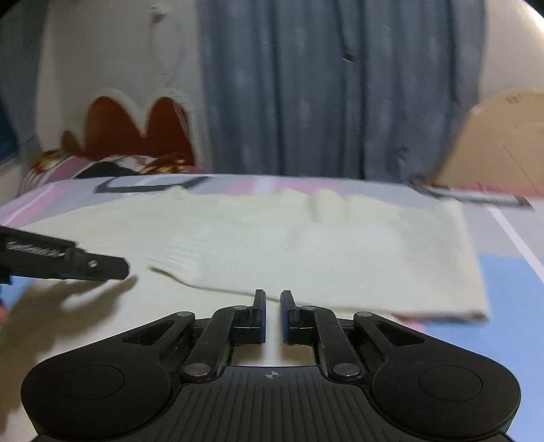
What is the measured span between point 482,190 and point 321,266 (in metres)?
1.273

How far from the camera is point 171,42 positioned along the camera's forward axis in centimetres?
100.4

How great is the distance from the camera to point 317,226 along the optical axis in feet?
0.689

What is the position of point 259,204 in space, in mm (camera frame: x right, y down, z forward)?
(-12, -33, 255)

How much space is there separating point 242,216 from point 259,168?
1.009 meters

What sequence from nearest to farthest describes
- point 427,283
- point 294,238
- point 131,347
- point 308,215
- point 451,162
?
point 131,347
point 427,283
point 294,238
point 308,215
point 451,162

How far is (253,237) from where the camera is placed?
203mm

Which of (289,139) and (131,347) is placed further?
(289,139)

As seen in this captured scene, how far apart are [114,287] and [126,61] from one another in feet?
5.310

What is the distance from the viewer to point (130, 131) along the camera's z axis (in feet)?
4.173

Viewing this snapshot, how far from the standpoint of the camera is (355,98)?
93.5 cm

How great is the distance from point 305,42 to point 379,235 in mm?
1061

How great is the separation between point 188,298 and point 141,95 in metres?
1.519

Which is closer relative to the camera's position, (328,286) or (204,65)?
(328,286)

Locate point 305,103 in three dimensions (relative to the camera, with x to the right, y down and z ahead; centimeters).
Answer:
(15.1, -59.1, 100.5)

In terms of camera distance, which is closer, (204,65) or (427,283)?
(427,283)

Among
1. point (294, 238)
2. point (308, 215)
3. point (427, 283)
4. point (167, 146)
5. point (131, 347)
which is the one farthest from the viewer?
point (167, 146)

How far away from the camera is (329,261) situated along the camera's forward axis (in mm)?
174

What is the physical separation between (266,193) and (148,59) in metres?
1.434

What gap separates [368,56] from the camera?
79.8cm

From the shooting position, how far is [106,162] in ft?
3.081

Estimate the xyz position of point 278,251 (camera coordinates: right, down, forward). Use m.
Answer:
(0.005, 0.011, 0.186)

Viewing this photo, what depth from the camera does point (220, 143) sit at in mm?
1186
